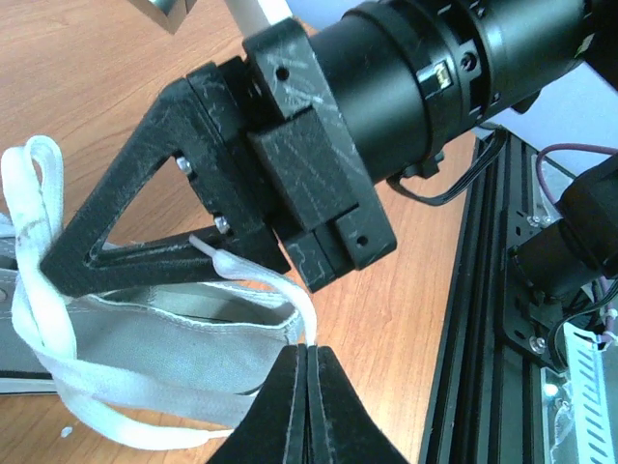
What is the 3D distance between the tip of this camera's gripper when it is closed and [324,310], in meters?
0.188

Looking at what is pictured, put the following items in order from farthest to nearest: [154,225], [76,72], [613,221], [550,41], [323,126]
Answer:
[76,72], [613,221], [154,225], [550,41], [323,126]

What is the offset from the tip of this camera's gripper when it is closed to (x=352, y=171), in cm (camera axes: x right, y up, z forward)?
(1.1, 5.0, 0.0)

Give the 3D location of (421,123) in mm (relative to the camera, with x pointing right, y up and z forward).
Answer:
(37, 35, 120)

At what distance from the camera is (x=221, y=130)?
0.105 metres

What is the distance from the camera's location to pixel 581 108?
0.556 m

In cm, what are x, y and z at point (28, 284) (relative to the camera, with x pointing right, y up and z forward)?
(-8.9, -1.6, 12.0)

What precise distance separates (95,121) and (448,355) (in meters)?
0.340

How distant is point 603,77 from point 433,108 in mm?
74

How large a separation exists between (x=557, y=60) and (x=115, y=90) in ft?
1.073

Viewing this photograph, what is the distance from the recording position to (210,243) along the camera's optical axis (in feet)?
0.432

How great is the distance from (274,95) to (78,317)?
0.185 meters

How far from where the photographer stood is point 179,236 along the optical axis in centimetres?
14.3

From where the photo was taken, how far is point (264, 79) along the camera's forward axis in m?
0.086

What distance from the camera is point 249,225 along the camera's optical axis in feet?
0.381

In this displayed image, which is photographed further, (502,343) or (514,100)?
(502,343)

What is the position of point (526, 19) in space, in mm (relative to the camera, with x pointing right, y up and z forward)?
(69, 66, 116)

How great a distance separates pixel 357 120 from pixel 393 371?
0.214 meters

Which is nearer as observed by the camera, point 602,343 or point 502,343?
point 502,343

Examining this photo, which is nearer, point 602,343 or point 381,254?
point 381,254

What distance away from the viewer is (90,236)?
119 mm

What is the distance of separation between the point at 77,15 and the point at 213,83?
370mm

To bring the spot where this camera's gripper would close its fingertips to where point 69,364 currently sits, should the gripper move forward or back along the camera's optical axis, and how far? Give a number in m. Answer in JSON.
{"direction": "forward", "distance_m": 0.027}

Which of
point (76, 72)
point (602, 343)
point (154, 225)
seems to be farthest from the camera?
point (602, 343)

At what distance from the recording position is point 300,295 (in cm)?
10.5

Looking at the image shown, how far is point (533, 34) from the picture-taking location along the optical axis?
0.118 meters

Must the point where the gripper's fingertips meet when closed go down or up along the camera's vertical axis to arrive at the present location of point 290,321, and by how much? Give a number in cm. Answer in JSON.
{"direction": "down", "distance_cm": 2.3}
